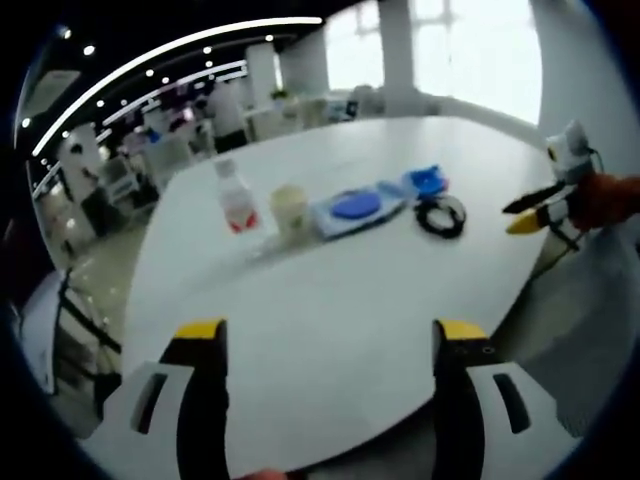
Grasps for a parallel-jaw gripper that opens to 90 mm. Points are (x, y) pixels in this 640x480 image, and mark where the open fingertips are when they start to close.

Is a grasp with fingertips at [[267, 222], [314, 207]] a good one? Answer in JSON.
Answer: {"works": true}

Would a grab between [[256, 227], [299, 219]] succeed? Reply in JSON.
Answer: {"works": false, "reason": "finger_hits_object"}

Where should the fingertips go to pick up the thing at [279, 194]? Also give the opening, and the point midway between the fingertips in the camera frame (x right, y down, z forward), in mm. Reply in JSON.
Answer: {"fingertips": [[266, 216], [313, 205]], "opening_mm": 83, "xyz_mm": [-66, -41, 364]}

